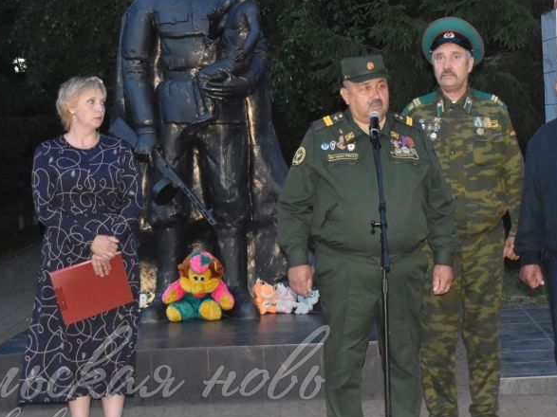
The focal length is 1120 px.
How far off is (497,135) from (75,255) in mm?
1982

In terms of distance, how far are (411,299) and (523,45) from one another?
6636mm

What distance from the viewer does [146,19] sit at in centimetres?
722

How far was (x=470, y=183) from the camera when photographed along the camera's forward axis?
506cm

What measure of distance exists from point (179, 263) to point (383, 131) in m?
2.95

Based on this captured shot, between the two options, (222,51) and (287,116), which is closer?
(222,51)

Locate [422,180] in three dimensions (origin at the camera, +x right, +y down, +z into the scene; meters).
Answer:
(0.61, -0.12, 4.70)

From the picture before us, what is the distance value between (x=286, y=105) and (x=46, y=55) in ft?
13.9

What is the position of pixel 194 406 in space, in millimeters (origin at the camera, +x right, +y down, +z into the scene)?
(-457, 1087, 6210)

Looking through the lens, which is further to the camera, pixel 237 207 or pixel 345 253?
pixel 237 207

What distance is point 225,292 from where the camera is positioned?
7144 millimetres

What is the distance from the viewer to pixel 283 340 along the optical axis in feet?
20.6

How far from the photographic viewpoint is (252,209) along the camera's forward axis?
25.0 ft

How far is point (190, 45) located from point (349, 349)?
3131 mm

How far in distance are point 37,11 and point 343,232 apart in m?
12.3

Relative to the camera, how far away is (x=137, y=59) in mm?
7233

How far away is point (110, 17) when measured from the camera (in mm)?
15083

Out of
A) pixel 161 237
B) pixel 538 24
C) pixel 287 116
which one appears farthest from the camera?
pixel 287 116

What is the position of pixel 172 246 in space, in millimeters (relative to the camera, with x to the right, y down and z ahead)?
(-697, 252, 7406)

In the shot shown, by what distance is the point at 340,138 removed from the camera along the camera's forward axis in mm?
4737

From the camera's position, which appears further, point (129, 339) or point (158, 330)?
point (158, 330)

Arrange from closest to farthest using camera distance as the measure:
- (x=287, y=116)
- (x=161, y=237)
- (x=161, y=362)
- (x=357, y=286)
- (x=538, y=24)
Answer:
(x=357, y=286), (x=161, y=362), (x=161, y=237), (x=538, y=24), (x=287, y=116)

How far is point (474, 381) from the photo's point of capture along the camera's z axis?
5139mm
